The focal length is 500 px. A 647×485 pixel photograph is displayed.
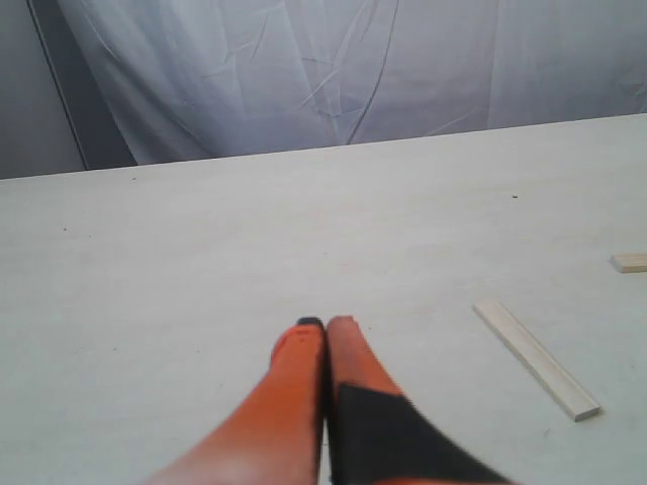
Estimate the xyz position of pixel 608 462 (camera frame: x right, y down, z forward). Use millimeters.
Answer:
(159, 135, 279)

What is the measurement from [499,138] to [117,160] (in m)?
0.74

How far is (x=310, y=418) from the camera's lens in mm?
75

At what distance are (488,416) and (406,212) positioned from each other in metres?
0.26

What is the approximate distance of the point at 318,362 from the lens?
94 mm

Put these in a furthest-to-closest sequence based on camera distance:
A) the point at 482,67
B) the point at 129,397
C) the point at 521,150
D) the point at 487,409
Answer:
the point at 482,67 > the point at 521,150 > the point at 129,397 > the point at 487,409

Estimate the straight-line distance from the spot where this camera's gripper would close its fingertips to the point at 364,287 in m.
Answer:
0.31

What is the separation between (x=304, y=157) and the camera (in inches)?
26.76

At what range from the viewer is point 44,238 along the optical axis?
0.53 m

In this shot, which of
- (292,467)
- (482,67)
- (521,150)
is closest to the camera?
(292,467)

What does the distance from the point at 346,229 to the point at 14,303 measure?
308mm

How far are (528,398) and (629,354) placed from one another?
8.7 cm

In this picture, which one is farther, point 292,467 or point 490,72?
point 490,72

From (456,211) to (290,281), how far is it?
20.0 cm

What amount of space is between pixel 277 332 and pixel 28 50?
32.04 inches

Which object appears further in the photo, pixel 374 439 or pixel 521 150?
pixel 521 150

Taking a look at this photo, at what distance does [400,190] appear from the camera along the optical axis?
574mm

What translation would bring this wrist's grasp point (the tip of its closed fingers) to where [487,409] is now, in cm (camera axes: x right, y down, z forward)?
(10.2, 8.7, 19.4)

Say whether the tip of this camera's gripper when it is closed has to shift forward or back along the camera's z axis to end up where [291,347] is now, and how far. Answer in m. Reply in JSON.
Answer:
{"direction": "back", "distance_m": 0.021}

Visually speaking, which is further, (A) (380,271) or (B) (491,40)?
(B) (491,40)

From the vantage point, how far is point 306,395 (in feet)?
0.27

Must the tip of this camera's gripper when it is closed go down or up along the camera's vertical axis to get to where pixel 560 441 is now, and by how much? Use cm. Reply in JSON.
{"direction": "down", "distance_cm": 9.7}

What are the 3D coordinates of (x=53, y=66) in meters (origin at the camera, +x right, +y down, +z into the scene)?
(-0.498, -0.285, 0.931)

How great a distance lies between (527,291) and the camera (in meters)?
0.41

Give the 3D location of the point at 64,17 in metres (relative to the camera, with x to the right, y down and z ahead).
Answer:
(-0.426, -0.335, 0.831)

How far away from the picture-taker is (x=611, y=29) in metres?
0.77

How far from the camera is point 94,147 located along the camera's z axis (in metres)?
1.02
